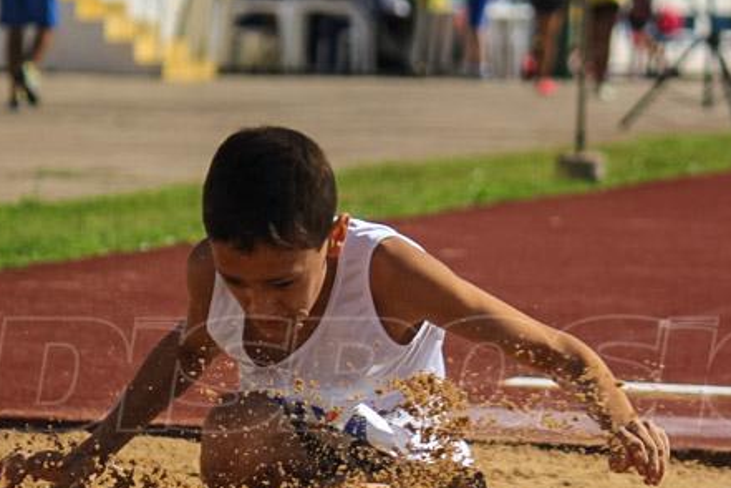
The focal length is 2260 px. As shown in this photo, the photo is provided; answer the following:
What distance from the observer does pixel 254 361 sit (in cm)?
463

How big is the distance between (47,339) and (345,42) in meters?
24.2

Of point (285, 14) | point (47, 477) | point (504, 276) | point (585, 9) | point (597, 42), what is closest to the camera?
point (47, 477)

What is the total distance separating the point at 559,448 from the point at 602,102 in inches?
788

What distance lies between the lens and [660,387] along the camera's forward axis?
7.09 meters

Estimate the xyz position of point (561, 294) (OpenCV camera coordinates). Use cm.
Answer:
(80, 21, 926)

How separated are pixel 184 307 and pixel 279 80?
20562 millimetres

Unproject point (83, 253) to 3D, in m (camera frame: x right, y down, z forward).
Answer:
(-1.26, 0.04, 10.16)

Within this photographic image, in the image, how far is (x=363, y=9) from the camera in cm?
3157

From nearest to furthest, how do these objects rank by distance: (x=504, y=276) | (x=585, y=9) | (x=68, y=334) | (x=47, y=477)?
(x=47, y=477), (x=68, y=334), (x=504, y=276), (x=585, y=9)

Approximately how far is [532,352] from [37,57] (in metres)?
16.1

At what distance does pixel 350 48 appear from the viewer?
31875 mm

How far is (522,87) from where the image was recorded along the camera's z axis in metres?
29.3

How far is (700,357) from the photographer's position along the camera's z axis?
786 centimetres

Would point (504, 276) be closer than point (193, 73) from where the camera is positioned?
Yes

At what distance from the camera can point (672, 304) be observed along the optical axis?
916cm

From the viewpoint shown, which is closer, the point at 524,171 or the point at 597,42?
the point at 524,171

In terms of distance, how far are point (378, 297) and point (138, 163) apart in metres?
10.7

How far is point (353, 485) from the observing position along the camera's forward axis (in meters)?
4.48

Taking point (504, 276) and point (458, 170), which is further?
point (458, 170)

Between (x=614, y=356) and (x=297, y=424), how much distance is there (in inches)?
130

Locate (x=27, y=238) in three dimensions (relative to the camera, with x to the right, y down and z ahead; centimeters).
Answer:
(-156, -3, 1050)

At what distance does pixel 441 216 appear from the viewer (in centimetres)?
1226
